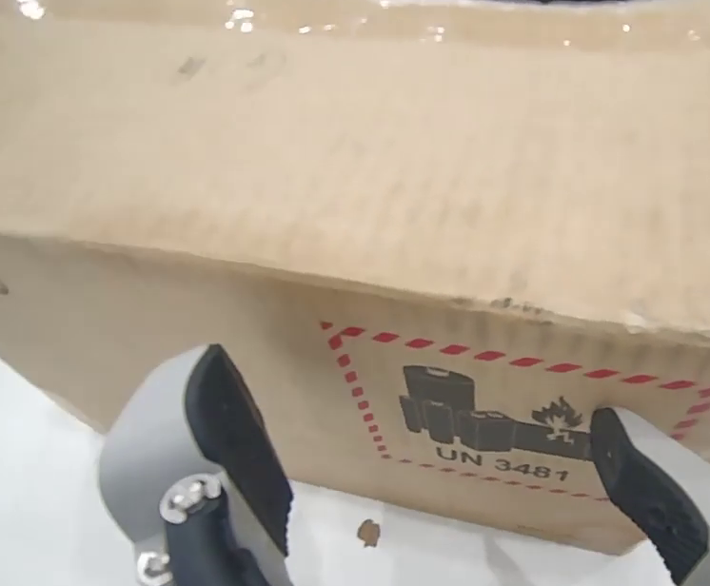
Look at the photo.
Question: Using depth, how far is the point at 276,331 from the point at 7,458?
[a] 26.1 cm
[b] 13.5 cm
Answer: a

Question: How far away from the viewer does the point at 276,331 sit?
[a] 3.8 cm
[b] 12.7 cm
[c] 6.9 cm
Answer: b

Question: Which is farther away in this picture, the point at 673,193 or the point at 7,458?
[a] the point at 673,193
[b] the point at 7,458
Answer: b

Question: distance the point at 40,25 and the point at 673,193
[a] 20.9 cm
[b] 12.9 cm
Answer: a

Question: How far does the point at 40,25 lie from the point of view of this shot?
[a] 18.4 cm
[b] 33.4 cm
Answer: a

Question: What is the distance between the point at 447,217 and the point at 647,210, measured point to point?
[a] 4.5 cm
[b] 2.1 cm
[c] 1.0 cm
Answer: a

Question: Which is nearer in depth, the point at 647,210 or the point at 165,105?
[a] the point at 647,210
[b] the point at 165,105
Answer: a

